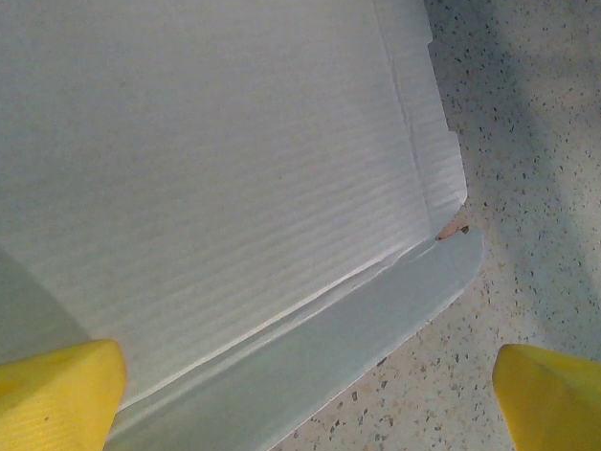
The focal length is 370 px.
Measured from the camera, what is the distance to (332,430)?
0.132 metres

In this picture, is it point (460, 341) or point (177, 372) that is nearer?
point (177, 372)

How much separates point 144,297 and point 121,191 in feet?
0.096

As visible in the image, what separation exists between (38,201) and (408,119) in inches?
5.57

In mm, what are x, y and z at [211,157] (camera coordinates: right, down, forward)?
(-27, -21, 115)

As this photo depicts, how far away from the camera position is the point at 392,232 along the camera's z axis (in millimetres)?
155

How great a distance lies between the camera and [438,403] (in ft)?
0.535

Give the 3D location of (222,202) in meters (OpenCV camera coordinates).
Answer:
(-0.024, -0.007, 0.116)

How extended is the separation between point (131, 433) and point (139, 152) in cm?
7.5

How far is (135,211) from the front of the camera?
10.2cm

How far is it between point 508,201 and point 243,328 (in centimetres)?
16.8

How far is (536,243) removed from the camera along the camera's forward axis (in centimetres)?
22.1

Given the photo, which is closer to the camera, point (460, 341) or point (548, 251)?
point (460, 341)

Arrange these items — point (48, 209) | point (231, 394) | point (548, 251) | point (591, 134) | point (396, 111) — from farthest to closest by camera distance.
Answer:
point (591, 134), point (548, 251), point (396, 111), point (231, 394), point (48, 209)

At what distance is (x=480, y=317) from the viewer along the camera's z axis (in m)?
0.185

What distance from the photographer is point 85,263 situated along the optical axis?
9.4 centimetres

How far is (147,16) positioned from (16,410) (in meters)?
0.102

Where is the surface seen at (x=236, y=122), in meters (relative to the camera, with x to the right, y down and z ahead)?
(-0.021, -0.033, 0.120)

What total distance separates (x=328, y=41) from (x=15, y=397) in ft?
0.468

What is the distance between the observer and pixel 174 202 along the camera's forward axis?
0.354ft

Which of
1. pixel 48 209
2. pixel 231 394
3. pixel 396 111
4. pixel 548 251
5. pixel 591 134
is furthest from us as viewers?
pixel 591 134

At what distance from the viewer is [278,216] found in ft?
0.414

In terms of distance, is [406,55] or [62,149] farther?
[406,55]
